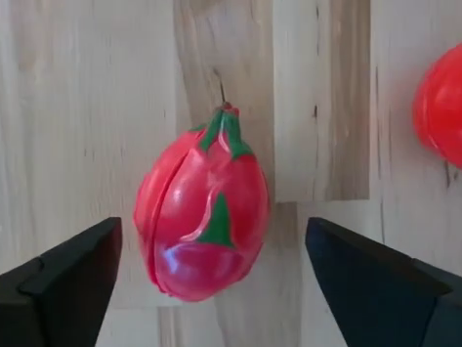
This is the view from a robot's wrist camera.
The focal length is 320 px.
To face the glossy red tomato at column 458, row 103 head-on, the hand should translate 84 millimetres to the right and 43 millimetres up.
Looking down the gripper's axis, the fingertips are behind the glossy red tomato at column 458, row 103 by 18 millimetres.
